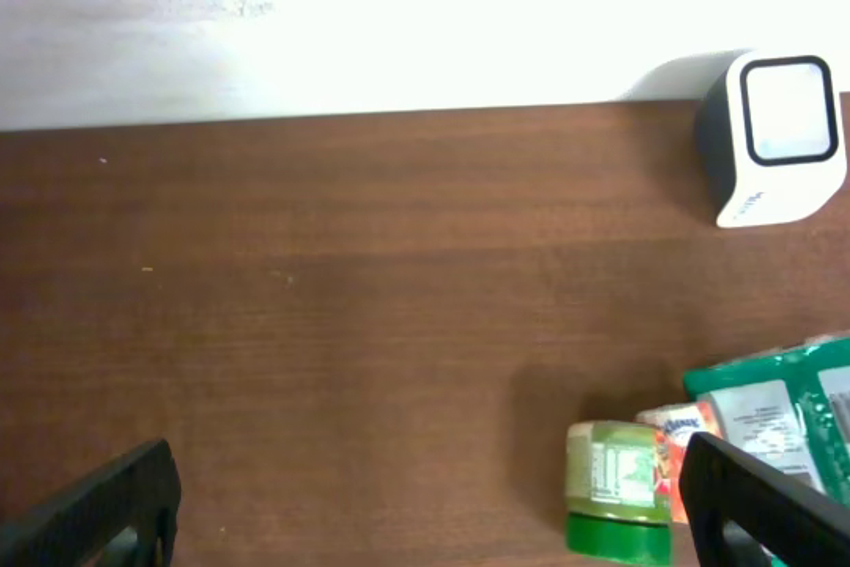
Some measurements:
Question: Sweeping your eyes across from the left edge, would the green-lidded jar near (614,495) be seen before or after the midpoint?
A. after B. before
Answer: A.

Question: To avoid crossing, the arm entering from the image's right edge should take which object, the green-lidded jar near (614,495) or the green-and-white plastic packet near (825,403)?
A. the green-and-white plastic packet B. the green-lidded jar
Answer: A.

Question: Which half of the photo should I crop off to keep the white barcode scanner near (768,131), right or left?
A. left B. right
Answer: A.

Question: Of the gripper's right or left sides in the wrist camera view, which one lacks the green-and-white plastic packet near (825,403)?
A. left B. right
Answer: A.

